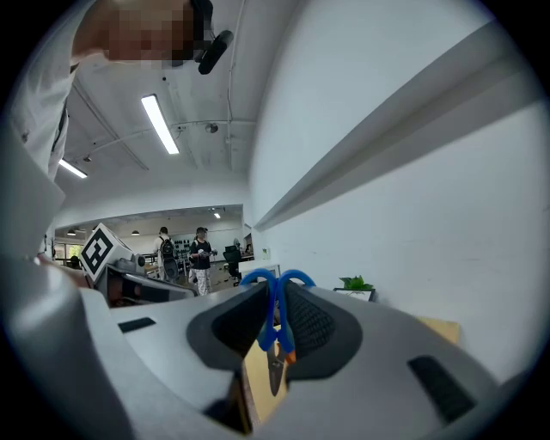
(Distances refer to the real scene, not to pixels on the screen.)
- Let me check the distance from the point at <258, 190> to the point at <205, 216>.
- 4.09m
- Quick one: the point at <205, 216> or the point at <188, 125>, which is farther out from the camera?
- the point at <205, 216>
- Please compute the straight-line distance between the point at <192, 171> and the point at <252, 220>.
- 2.18m
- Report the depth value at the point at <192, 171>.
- 3.08m
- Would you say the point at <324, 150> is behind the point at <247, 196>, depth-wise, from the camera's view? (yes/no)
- no
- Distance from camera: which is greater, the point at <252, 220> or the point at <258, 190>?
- the point at <252, 220>
